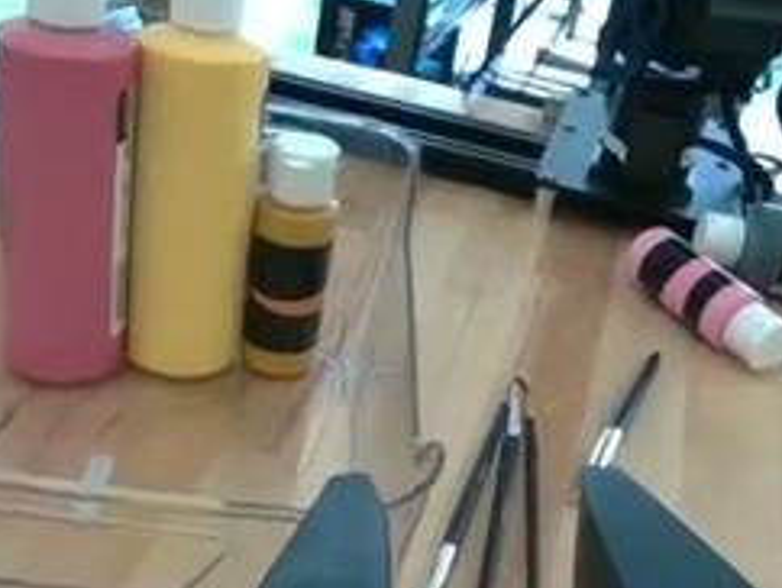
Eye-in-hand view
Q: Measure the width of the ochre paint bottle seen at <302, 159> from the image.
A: My estimate is 3.1 centimetres.
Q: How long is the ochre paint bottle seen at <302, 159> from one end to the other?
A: About 10.5 centimetres, I think.
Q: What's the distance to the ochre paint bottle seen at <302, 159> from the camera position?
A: It's 40.7 centimetres away.
